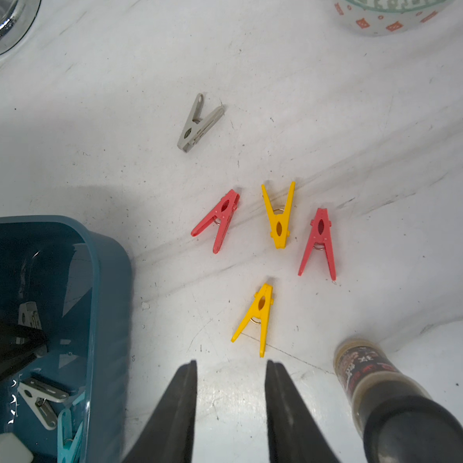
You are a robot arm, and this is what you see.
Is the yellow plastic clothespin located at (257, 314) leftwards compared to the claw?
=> no
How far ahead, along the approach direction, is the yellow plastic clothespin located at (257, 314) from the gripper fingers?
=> 0.106 meters
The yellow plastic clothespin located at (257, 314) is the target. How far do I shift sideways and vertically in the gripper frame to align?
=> 0.020 meters to the right, 0.072 meters down
